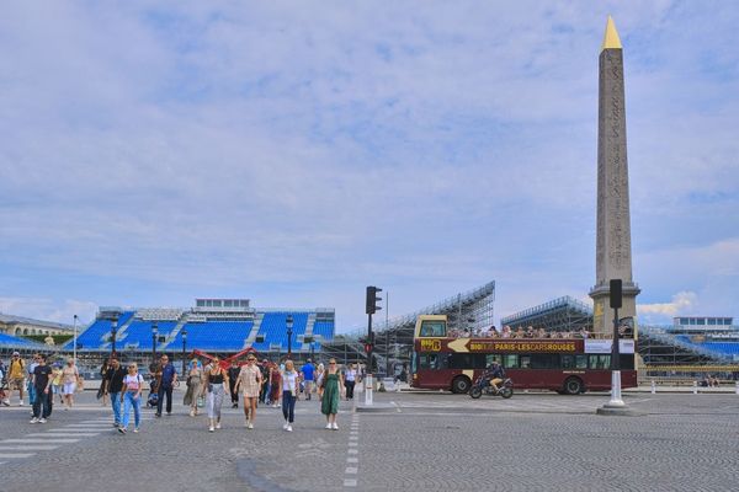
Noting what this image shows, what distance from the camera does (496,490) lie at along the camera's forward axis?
10.1 metres

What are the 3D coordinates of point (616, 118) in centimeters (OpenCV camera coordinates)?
(1420, -733, 4644)

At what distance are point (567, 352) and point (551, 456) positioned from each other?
29733mm

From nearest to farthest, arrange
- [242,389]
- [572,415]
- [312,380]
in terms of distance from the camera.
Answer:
[242,389]
[572,415]
[312,380]

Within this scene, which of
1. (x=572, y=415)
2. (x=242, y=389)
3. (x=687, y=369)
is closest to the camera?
(x=242, y=389)

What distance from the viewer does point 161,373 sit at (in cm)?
2370

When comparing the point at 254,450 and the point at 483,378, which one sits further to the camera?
the point at 483,378

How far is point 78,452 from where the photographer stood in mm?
13984

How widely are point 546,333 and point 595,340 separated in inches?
103

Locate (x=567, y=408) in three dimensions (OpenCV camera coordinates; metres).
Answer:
(7.11, 5.87, 29.05)

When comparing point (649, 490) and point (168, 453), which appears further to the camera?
point (168, 453)

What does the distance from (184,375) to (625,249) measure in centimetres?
3645

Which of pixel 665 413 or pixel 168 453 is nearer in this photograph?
pixel 168 453

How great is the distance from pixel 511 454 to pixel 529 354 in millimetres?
29123

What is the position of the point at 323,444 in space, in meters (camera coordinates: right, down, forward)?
(-0.89, 3.82, 15.51)

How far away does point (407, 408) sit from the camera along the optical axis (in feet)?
93.0

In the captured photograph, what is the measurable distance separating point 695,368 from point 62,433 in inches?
2467

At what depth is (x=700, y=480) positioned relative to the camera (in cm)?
1116

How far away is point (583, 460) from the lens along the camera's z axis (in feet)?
43.4

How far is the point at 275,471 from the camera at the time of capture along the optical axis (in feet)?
38.0

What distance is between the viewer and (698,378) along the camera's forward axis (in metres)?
73.4

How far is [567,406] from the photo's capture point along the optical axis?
30844 mm

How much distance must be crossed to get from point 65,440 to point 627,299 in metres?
39.3
